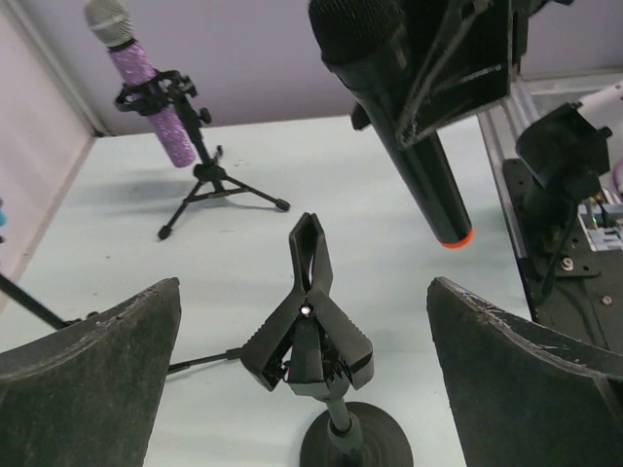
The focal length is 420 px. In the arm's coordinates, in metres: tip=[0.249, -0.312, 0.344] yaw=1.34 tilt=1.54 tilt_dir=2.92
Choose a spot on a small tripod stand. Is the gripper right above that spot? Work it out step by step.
Small tripod stand: at (354, 437)
Spot straight below the gripper: (314, 318)
Gap right in the image ≈ -0.001 m
Gap up in the image ≈ -0.006 m
Image right, in the arm's axes = (cos(yaw), sin(yaw)) = (cos(1.34), sin(1.34)) = (0.229, 0.973)
Image up, in the arm's axes = (-sin(yaw), cos(yaw)) = (-0.973, 0.229)
Move = gap right × image right + gap up × image up = -0.001 × (0.229, 0.973) + (-0.006) × (-0.973, 0.229) = (0.006, -0.002) m
Target = tip + move = (0.249, -0.312) + (0.006, -0.002) = (0.255, -0.314) m
Length of the move = √(0.006² + (-0.002)²) = 0.006 m
Lined up (within 0.02 m)? 0.006 < 0.02, so yes
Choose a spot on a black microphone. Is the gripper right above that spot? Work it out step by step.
Black microphone: at (360, 31)
Spot straight below the gripper: (314, 318)
Gap right in the image ≈ 0.033 m
Gap up in the image ≈ 0.135 m
Image right, in the arm's axes = (cos(yaw), sin(yaw)) = (cos(1.34), sin(1.34)) = (0.229, 0.973)
Image up, in the arm's axes = (-sin(yaw), cos(yaw)) = (-0.973, 0.229)
Move = gap right × image right + gap up × image up = 0.033 × (0.229, 0.973) + 0.135 × (-0.973, 0.229) = (-0.124, 0.063) m
Target = tip + move = (0.249, -0.312) + (-0.124, 0.063) = (0.125, -0.249) m
Length of the move = √((-0.124)² + 0.063²) = 0.139 m
Lined up (within 0.02 m)? 0.139 ≥ 0.02, so no
